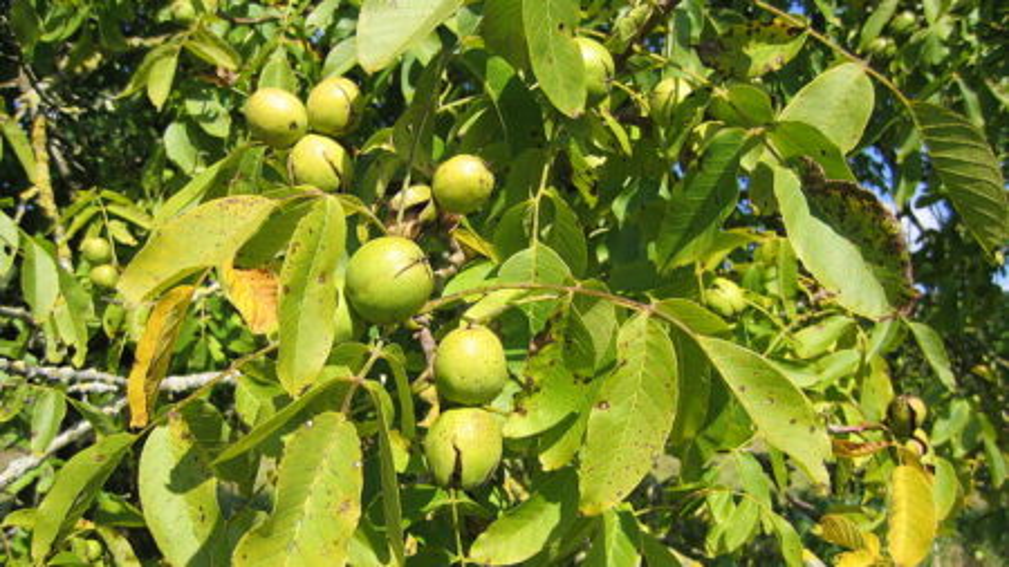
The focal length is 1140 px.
Judging by the image, how wide do you think the green walnut located at column 389, row 279 is? Report lengths in meters.
Answer:
0.048
What is the longest dimension of the green leaf located at column 628, row 415? Report lengths in meters.
Answer:
0.103
